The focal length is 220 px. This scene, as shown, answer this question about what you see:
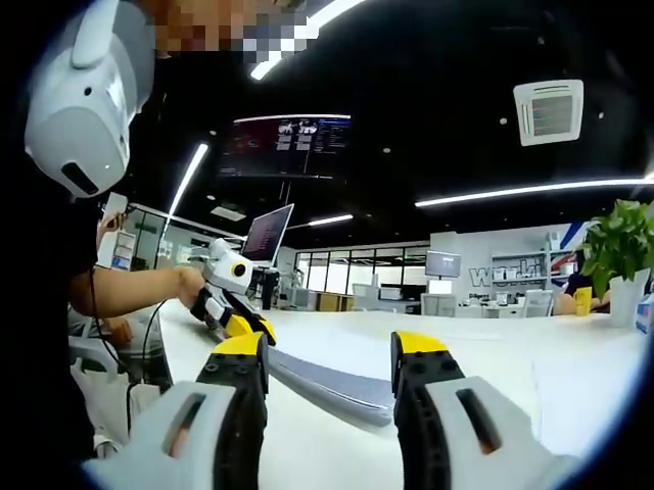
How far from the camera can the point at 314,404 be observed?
149 mm

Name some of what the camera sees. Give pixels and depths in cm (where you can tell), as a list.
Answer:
- sheet (327, 386)
- monitor (263, 235): 83.8 cm

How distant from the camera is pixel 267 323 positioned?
29.5 centimetres

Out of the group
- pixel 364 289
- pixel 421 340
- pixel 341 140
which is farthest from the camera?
pixel 364 289

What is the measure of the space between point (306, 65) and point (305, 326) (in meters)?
2.147

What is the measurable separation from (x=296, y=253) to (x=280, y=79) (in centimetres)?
479.6

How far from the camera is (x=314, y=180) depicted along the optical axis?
834 millimetres

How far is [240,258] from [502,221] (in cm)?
575.6

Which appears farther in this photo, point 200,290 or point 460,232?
point 460,232

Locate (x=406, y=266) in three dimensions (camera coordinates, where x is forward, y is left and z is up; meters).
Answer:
(5.230, -1.999, -0.635)

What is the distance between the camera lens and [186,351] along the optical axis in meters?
0.196

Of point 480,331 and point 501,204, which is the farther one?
point 501,204

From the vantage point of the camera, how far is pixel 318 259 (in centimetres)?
583.8

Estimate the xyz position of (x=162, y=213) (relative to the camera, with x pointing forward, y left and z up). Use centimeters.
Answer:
(506.5, 497.7, 85.4)

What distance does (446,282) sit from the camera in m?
2.800

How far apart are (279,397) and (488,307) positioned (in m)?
2.846

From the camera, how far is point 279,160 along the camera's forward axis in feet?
2.772

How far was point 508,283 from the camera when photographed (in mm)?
3511
